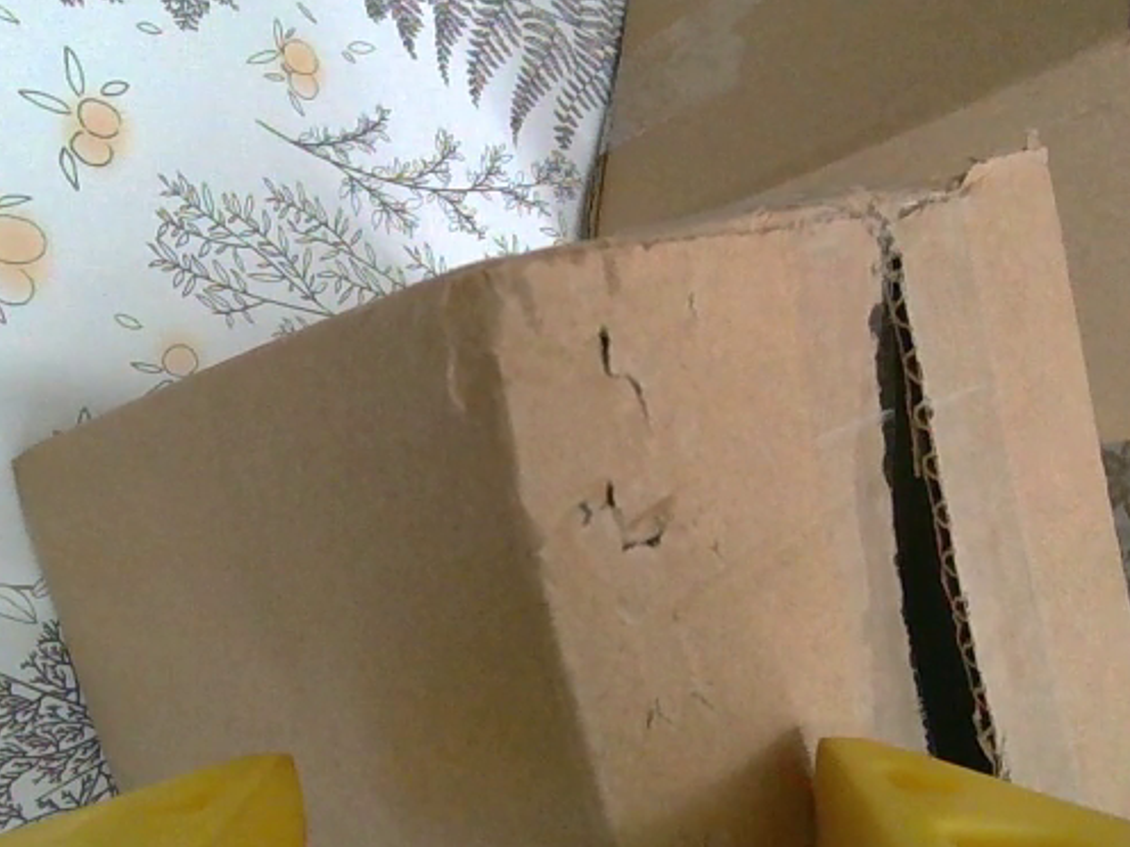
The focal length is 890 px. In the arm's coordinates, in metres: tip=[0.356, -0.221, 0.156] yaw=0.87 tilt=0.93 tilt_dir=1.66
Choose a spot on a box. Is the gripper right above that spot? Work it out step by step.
Box: at (518, 545)
Going straight down, the gripper lands at: (546, 790)
Error right in the image ≈ -0.021 m
Error up in the image ≈ 0.024 m
Image right, in the arm's axes = (cos(yaw), sin(yaw)) = (cos(0.87), sin(0.87)) = (0.645, 0.764)
Image up, in the arm's axes = (-sin(yaw), cos(yaw)) = (-0.764, 0.645)
Move = error right * image right + error up * image up = -0.021 * (0.645, 0.764) + 0.024 * (-0.764, 0.645) = (-0.032, -0.001) m
New position = tip + move = (0.356, -0.221) + (-0.032, -0.001) = (0.324, -0.222) m
Distance to move = sqrt((-0.032)^2 + (-0.001)^2) = 0.032 m
Lined up (within 0.02 m)? 0.032 >= 0.02, so no
